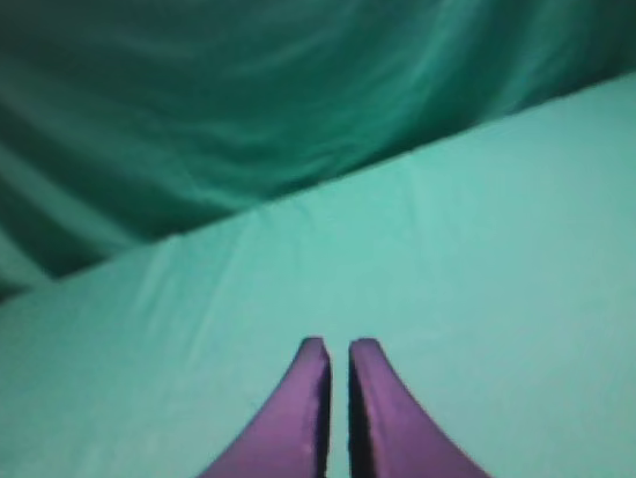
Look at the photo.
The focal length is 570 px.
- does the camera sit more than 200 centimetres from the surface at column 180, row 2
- no
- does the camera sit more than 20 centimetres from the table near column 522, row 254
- yes
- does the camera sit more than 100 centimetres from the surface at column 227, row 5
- no
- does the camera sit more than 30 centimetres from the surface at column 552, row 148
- yes
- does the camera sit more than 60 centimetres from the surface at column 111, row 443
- no
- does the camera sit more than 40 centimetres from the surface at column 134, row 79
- yes
